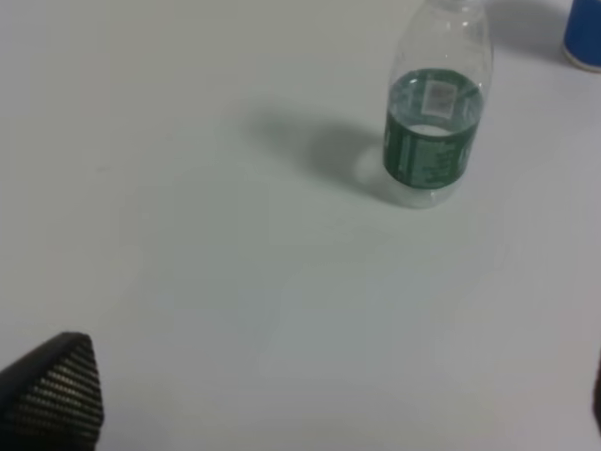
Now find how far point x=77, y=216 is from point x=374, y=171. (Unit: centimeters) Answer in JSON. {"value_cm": 21}
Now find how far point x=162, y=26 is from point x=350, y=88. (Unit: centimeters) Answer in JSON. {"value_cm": 18}
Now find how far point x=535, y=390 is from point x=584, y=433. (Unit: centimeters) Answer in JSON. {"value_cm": 3}
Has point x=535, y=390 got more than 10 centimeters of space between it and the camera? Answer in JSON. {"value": true}
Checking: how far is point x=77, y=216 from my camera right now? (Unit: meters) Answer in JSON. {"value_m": 0.42}
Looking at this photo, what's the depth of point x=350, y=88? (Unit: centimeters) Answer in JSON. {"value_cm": 49}
